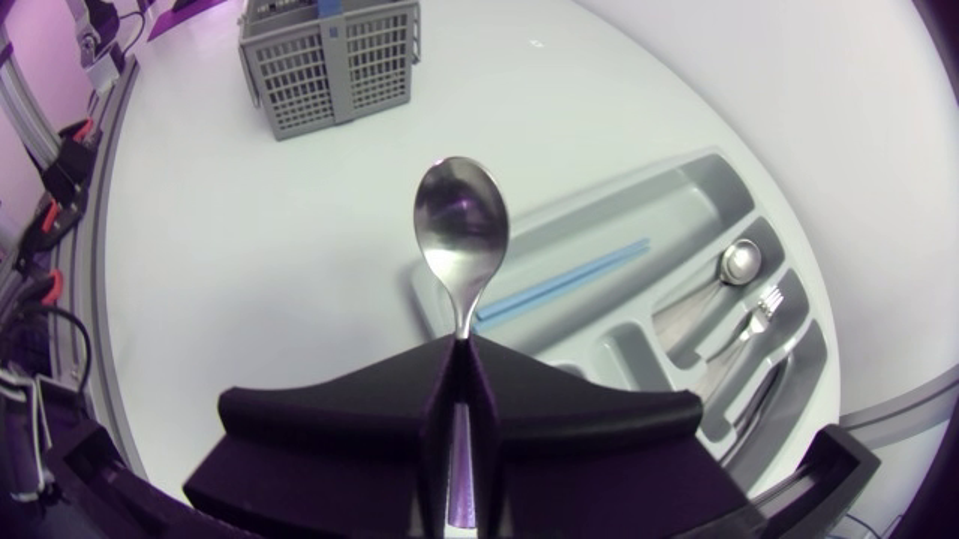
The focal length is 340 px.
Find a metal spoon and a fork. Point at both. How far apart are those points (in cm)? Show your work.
Metal spoon: at (481, 219), depth: about 10.2 cm
Fork: at (721, 366), depth: about 22.8 cm
Offset in the image plane: about 24.8 cm
Depth offset = 22.8 - 10.2 = 12.6 cm
Straight-line distance = sqrt(offset in the image plane^2 + depth offset^2) = sqrt(24.8^2 + 12.6^2) = 27.8 cm
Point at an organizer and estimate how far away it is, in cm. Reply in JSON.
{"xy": [327, 53], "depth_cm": 22.2}
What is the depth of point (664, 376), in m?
0.18
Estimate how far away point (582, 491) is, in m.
0.03
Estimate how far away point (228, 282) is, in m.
0.22
